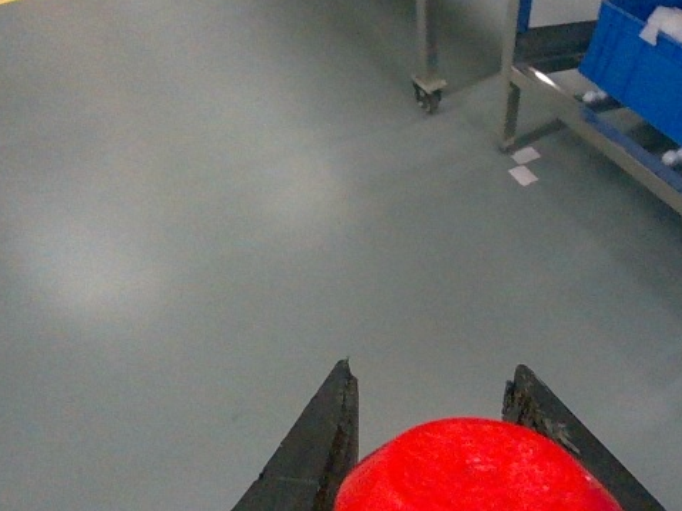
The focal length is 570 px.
Query: From the camera, how far is the red block at [477, 501]? No need to be exact.
Result: about 6cm
Query: what depth is the surface at [550, 90] at
No need to be exact.
Result: about 122cm
Query: what depth is the surface at [289, 504] at
No need to be exact.
Result: about 7cm
Query: I need to know which of the surface at [557, 406] and the surface at [548, 135] is farther from the camera.
Result: the surface at [548, 135]
